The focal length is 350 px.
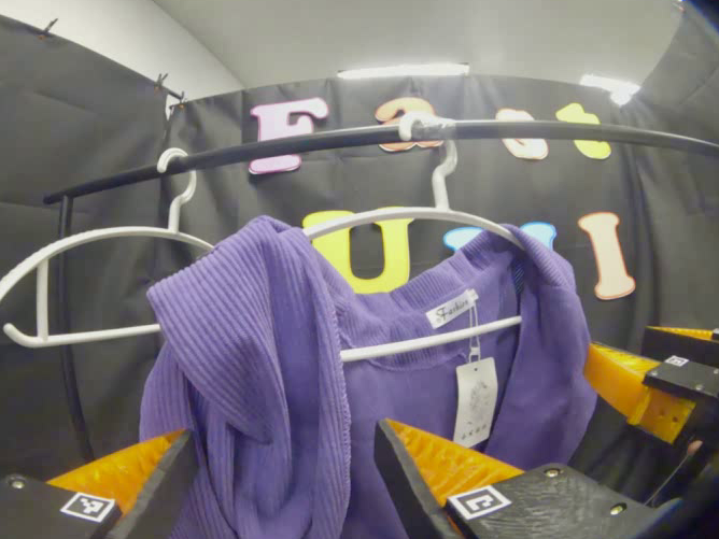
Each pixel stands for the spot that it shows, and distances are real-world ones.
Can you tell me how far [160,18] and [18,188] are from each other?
6.520ft

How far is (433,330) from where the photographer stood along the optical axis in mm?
261

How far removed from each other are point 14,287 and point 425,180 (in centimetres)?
121.1

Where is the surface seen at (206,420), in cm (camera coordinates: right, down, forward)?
(-6.8, 8.3, 13.7)

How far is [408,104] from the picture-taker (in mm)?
1089

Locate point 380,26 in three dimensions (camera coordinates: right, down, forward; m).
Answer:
(0.287, -1.906, 1.854)

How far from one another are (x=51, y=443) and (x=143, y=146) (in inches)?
47.32

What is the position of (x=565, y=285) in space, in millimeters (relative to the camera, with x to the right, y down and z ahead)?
(185, 18, 265)

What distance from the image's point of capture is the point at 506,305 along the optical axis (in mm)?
299

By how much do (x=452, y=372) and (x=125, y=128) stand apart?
1324mm

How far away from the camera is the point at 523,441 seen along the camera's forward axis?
0.854 ft

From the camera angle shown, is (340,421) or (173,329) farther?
(340,421)

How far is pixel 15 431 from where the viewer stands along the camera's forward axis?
16.55 inches

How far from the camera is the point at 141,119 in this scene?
1.018 m

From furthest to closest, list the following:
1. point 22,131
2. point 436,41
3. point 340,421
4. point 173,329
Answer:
point 436,41, point 22,131, point 340,421, point 173,329

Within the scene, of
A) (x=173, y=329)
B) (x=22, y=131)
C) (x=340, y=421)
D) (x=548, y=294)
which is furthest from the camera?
(x=22, y=131)

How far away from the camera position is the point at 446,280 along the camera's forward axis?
287mm

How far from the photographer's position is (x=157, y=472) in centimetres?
8.6

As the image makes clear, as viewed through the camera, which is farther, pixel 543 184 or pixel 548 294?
pixel 543 184

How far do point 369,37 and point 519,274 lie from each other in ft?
8.386

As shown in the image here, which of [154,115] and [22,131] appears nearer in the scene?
[22,131]

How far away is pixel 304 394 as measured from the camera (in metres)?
0.153

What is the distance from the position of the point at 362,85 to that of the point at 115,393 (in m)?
1.438
